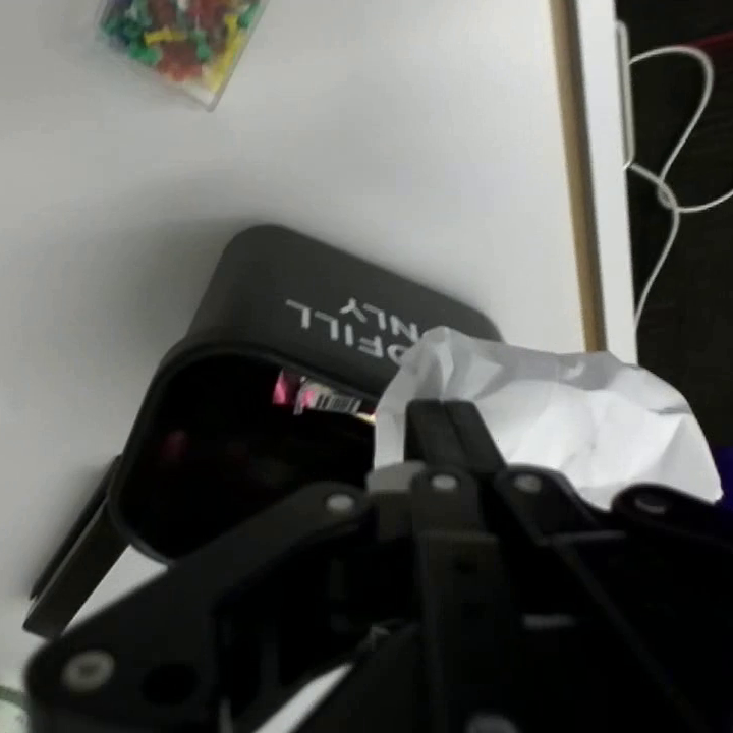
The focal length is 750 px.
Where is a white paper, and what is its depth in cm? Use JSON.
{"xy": [585, 415], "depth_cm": 17.5}
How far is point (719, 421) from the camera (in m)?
1.43
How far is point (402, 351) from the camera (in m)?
0.33
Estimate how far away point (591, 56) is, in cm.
36.6
